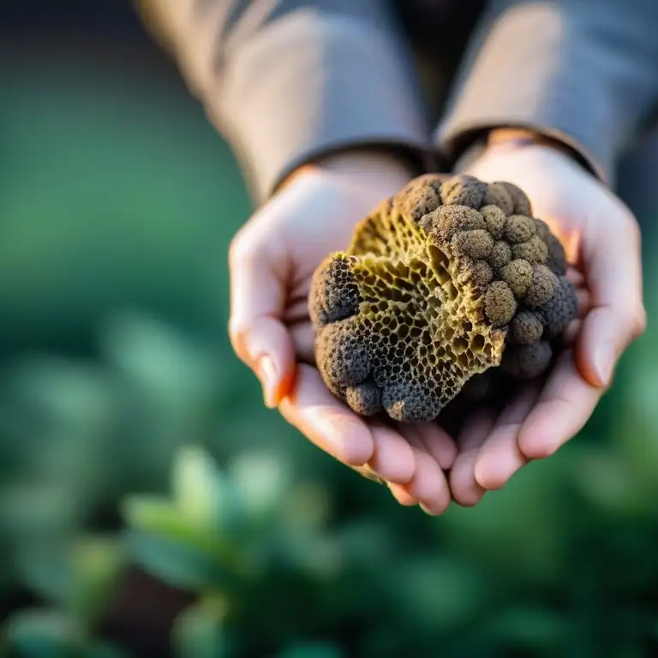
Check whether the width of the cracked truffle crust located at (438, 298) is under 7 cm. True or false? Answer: False
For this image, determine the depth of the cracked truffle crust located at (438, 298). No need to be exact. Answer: 47 cm
